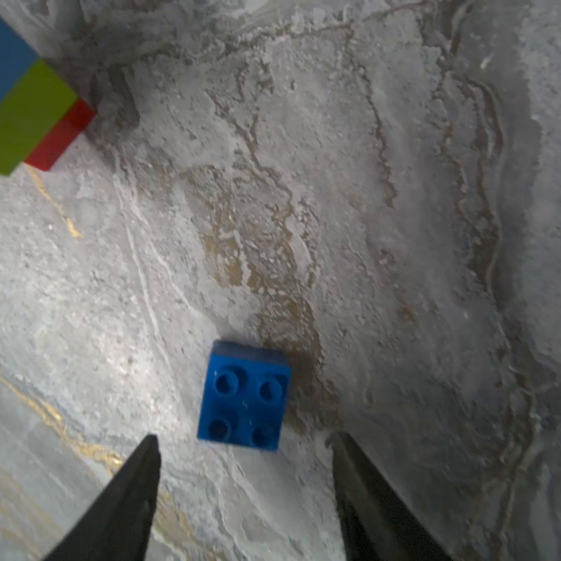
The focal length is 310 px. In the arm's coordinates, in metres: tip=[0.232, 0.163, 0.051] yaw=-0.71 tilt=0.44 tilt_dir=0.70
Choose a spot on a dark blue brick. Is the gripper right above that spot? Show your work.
Dark blue brick: at (249, 375)
Going straight down, the gripper lands at: (247, 415)
Offset right in the picture ≈ 0.001 m
Offset up in the picture ≈ 0.014 m
Picture right, in the arm's axes = (cos(yaw), sin(yaw)) = (cos(-0.71), sin(-0.71)) = (0.758, -0.652)
Picture up, in the arm's axes = (-sin(yaw), cos(yaw)) = (0.652, 0.758)
Move = offset right × picture right + offset up × picture up = 0.001 × (0.758, -0.652) + 0.014 × (0.652, 0.758) = (0.010, 0.010) m
New position = tip + move = (0.232, 0.163) + (0.010, 0.010) = (0.242, 0.173) m
Distance to move = √(0.010² + 0.010²) = 0.014 m
Lined up (within 0.02 m)? 0.014 < 0.02, so yes
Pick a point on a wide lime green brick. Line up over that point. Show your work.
Wide lime green brick: at (40, 98)
Going straight down, the gripper lands at: (247, 415)
Offset right in the picture ≈ -0.058 m
Offset up in the picture ≈ 0.095 m
Picture right, in the arm's axes = (cos(yaw), sin(yaw)) = (cos(-0.71), sin(-0.71)) = (0.758, -0.652)
Picture up, in the arm's axes = (-sin(yaw), cos(yaw)) = (0.652, 0.758)
Move = offset right × picture right + offset up × picture up = -0.058 × (0.758, -0.652) + 0.095 × (0.652, 0.758) = (0.018, 0.110) m
New position = tip + move = (0.232, 0.163) + (0.018, 0.110) = (0.250, 0.273) m
Distance to move = √(0.018² + 0.110²) = 0.111 m
Already lined up (within 0.02 m)? 0.111 ≥ 0.02, so no
